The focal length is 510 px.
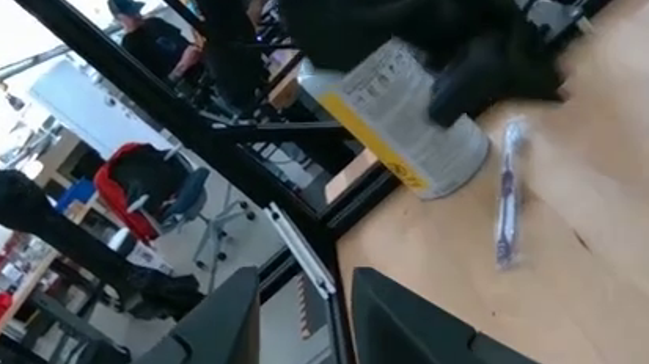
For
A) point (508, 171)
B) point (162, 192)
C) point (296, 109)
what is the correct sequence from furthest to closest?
point (162, 192), point (296, 109), point (508, 171)

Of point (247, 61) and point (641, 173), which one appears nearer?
point (641, 173)

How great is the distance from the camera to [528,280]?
43.2 centimetres

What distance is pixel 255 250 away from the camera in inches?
134.77

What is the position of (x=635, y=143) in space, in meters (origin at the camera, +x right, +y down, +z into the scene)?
(0.254, -0.031, 0.453)

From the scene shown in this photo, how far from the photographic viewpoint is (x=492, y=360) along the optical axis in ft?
0.226

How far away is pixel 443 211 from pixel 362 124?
0.135 metres

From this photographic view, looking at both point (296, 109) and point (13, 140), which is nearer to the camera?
point (296, 109)

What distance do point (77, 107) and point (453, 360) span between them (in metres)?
5.990

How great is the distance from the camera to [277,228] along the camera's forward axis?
2.303ft

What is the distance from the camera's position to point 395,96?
0.548 meters

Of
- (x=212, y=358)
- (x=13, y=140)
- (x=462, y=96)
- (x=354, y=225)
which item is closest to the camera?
(x=212, y=358)

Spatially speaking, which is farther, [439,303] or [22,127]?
[22,127]

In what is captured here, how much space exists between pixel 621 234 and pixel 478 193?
0.584 feet

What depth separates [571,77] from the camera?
0.585 m

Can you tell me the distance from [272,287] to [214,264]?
3.217 metres

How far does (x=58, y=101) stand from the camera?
525.0cm

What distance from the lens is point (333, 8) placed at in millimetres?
317

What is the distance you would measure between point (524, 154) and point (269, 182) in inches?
12.50

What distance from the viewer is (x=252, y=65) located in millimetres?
2225

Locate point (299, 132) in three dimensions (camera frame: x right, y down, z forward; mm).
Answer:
(-35, -65, 674)

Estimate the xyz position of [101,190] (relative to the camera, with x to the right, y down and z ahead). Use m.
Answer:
(-1.741, 0.064, 3.796)

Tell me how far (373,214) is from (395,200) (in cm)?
3.8
